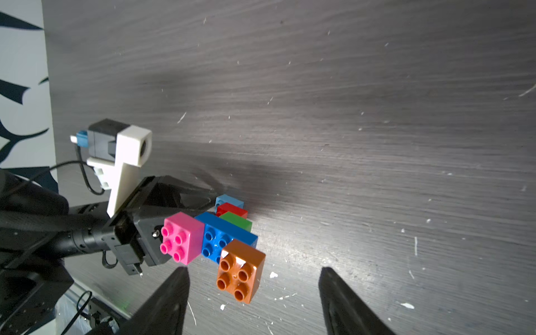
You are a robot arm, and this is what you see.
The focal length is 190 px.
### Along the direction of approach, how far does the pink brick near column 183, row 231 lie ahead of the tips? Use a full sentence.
Depth-wise, along the approach, the pink brick near column 183, row 231 lies in front of the fingers by 2.4in.

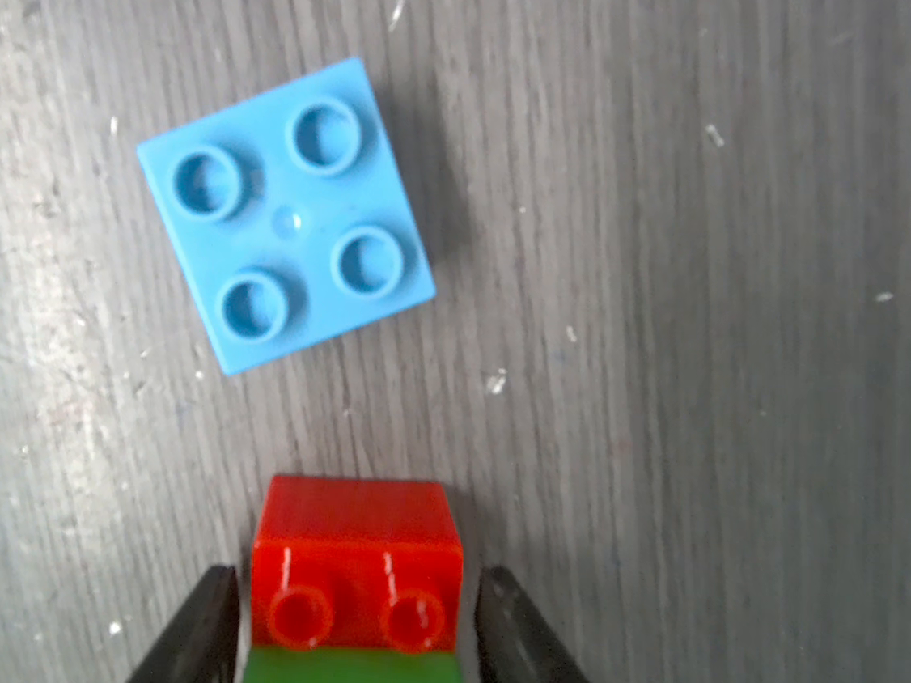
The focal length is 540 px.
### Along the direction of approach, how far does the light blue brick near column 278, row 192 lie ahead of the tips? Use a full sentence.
Depth-wise, along the approach, the light blue brick near column 278, row 192 lies in front of the fingers by 0.3in.

